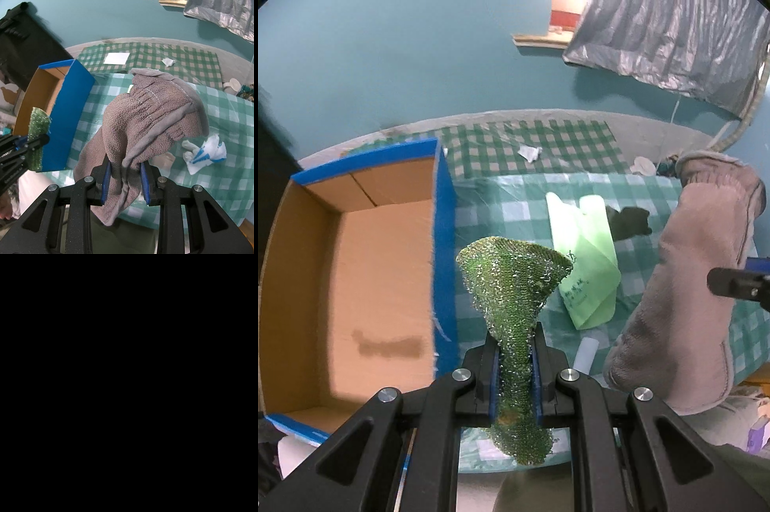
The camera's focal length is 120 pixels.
Q1. does the box at (71, 109) sit further than 600 mm away from the lens
A1. Nope

Q2. does the crumpled tissue at (168, 62) sit further than 320 mm away from the lens
A2. Yep

Q3. does the green scrubber at (37, 133) sit further than 270 mm away from the lens
A3. Nope

